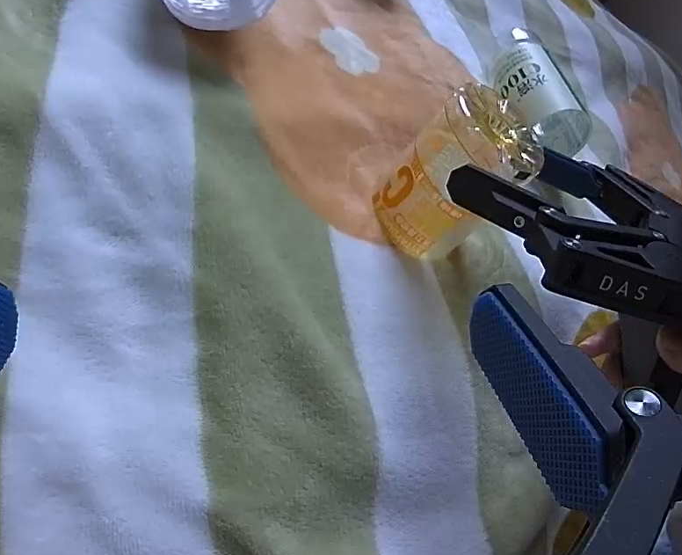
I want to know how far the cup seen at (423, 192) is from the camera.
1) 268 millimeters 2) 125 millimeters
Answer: 1
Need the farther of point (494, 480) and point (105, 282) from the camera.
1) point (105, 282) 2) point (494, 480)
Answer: 2
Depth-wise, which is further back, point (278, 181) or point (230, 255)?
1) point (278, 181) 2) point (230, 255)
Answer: 1
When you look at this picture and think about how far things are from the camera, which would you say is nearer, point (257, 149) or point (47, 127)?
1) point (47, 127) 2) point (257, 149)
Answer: 1
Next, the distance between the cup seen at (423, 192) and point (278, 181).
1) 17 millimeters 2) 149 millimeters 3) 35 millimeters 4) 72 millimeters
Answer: 4
